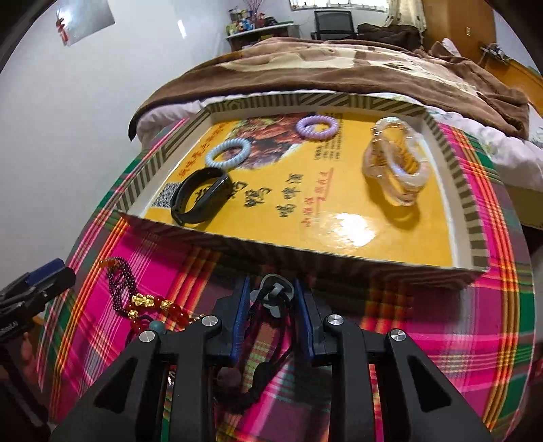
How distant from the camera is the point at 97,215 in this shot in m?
0.248

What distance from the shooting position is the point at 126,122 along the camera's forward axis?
1.018 meters

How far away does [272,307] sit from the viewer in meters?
0.120

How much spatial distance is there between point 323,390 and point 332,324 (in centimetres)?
5.8

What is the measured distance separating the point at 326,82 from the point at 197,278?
57.5cm

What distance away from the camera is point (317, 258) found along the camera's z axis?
111 millimetres

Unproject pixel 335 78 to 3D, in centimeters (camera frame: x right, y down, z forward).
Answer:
(19.1, -43.8, 47.2)

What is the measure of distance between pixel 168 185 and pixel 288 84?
440mm

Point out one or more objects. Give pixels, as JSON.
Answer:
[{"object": "black cord", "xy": [271, 296]}, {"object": "black band", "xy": [200, 197]}, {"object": "striped box tray", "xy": [339, 253]}, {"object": "purple coil ring", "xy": [315, 126]}, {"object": "blue coil ring", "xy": [229, 153]}, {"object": "dark bead string", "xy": [118, 286]}]

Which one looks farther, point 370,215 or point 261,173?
point 261,173

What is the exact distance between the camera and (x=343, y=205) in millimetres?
158

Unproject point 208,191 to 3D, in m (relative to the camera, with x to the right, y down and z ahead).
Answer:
(-0.052, -0.031, 0.172)

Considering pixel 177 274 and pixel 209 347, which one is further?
pixel 177 274

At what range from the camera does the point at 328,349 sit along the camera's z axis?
0.218 ft

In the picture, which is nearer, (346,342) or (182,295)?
(346,342)

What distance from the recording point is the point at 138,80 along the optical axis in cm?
96.2

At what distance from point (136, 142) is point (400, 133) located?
1.532 metres

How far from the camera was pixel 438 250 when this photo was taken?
11.8 cm
